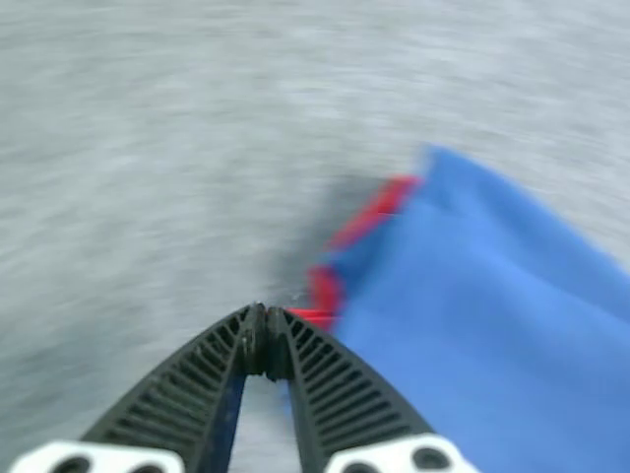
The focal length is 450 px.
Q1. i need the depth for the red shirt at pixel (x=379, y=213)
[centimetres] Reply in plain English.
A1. The red shirt at pixel (x=379, y=213) is at a depth of 24.1cm.

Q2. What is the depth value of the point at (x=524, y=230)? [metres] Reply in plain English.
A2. The point at (x=524, y=230) sits 0.246m from the camera.

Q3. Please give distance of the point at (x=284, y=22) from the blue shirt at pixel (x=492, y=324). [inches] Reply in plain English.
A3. The blue shirt at pixel (x=492, y=324) lies at a distance from the point at (x=284, y=22) of about 8.5in.

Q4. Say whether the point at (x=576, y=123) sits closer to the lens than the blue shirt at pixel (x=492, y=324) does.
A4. no

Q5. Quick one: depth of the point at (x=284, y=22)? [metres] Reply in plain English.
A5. The point at (x=284, y=22) sits 0.282m from the camera.

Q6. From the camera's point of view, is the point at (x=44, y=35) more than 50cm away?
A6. no

